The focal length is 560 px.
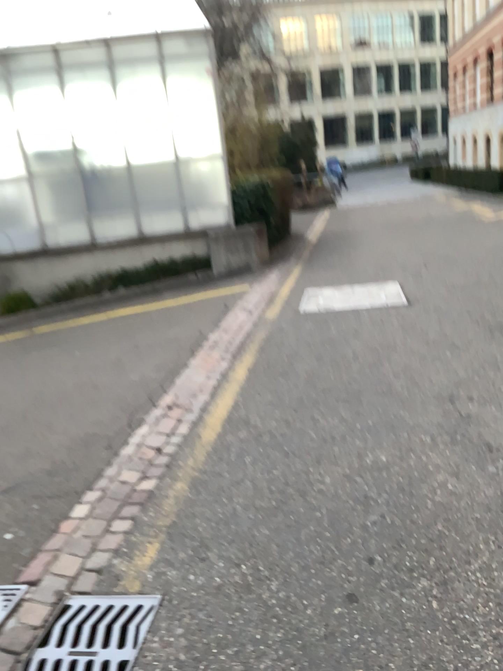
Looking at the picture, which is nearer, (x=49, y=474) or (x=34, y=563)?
(x=34, y=563)

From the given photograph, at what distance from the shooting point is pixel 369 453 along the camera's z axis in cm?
280

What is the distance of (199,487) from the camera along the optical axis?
2.69 m

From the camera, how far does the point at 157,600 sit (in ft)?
6.56

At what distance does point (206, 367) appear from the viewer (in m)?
4.41

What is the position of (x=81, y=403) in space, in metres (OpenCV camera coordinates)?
(-1.21, 0.54, 4.00)

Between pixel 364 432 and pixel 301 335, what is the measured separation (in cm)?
192

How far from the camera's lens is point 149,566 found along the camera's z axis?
218 centimetres

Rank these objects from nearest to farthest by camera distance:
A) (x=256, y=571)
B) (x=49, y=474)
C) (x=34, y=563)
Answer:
(x=256, y=571) < (x=34, y=563) < (x=49, y=474)

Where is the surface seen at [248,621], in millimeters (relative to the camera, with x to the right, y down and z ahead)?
(-5, 958, 1837)

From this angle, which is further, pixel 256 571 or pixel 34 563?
pixel 34 563

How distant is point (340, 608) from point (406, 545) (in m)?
0.40

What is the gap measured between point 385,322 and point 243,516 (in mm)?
2908

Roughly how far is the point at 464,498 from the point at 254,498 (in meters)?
0.90

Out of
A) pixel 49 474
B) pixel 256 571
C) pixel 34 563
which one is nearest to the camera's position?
pixel 256 571

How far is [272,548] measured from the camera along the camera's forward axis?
85.9 inches

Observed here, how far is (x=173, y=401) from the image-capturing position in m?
3.81

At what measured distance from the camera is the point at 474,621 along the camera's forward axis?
1722 millimetres

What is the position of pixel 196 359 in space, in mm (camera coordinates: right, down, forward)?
(-443, 254, 4617)

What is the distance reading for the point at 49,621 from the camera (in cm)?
197

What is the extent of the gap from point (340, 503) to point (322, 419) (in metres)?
0.87

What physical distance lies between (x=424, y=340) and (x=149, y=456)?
93.1 inches

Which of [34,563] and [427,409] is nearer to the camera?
[34,563]
